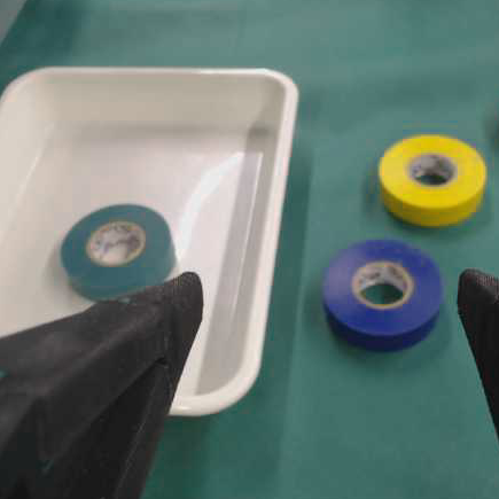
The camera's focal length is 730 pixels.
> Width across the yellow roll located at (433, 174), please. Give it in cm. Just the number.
7.2
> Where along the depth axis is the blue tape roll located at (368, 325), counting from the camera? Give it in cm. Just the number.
43.3
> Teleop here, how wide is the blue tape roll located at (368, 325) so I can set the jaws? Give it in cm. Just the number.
7.2
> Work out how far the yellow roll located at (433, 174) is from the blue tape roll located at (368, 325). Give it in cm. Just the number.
15.5
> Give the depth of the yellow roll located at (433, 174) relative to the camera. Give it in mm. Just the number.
537
